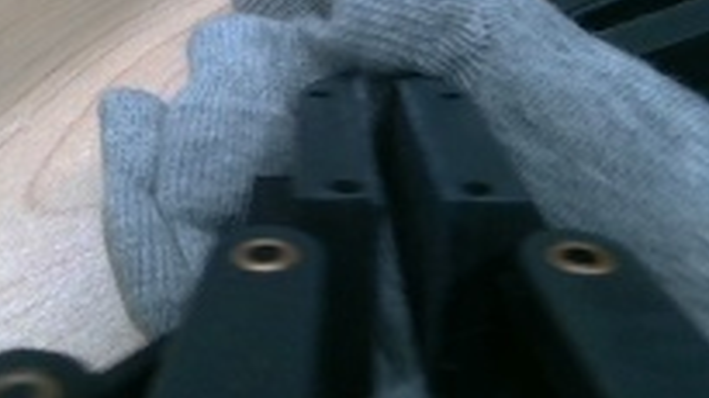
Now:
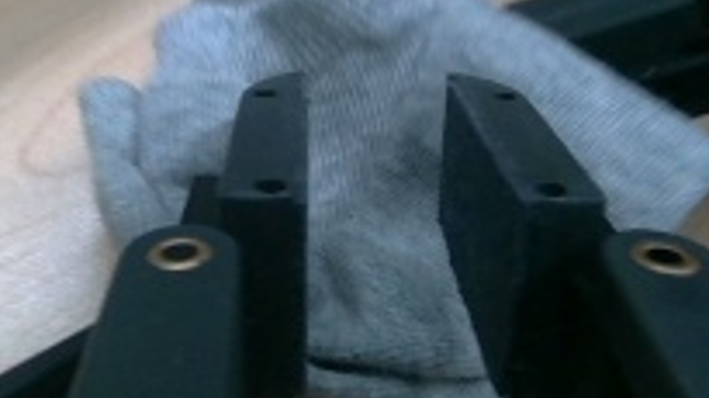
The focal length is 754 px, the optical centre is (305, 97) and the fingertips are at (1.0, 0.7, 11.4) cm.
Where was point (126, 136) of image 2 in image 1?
[145, 160]
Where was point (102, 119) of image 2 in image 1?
[121, 137]
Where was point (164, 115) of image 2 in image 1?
[190, 143]
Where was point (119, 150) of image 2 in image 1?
[135, 177]
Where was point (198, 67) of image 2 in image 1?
[235, 89]
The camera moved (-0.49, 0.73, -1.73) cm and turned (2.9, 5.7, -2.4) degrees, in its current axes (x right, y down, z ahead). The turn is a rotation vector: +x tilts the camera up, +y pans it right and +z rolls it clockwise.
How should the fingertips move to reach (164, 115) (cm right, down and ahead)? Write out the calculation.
Same point in image 1: (190, 143)
Lens distortion: small
Corrected for the turn = (190, 143) rotated by (-2.9, -5.7, 2.4) degrees = (108, 176)
Parallax in y = 176 - 115 = 61 px
Pixels from centre = 176 - 97 = 79 px
Depth = (focal length * move down - pixels from centre * move ahead) / parallax = (754 * 0.73 - 79 * (-1.73)) / 61 = (550.42 - (-136.67)) / 61 = 687.09 / 61 = 11.3 cm
Right of the camera = (x - centre x) * depth / focal length = (164 - 305) * 11.3 / 754 = -2.1 cm
Down from the camera = (y - centre y) * depth / focal length = (115 - 97) * 11.3 / 754 = 0.3 cm
From the fingertips = (right, down, depth) - fingertips = (-2.1, 0.3, 11.3) - (1.0, 0.7, 11.4) = (-3.1, -0.4, -0.1) cm
If I closed now, would that point be between the fingertips? maybe
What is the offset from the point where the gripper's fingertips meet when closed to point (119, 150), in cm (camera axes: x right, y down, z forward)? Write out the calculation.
Same point in image 1: (135, 177)
Lens distortion: small
Corrected for the turn = (135, 177) rotated by (-2.9, -5.7, 2.4) degrees = (49, 210)
Parallax in x = 49 - 119 = -70 px
Pixels from centre = 49 - 305 = -256 px
Depth = (focal length * move right - pixels from centre * move ahead) / parallax = (754 * (-0.49) - (-256) * (-1.73)) / (-70) = (-369.46 - 442.88) / (-70) = -812.34 / (-70) = 11.6 cm
Right of the camera = (x - centre x) * depth / focal length = (119 - 305) * 11.6 / 754 = -2.9 cm
Down from the camera = (y - centre y) * depth / focal length = (150 - 97) * 11.6 / 754 = 0.8 cm
From the fingertips = (right, down, depth) - fingertips = (-2.9, 0.8, 11.6) - (1.0, 0.7, 11.4) = (-3.9, 0.1, 0.2) cm
If I closed now, would that point be between the fingertips? maybe
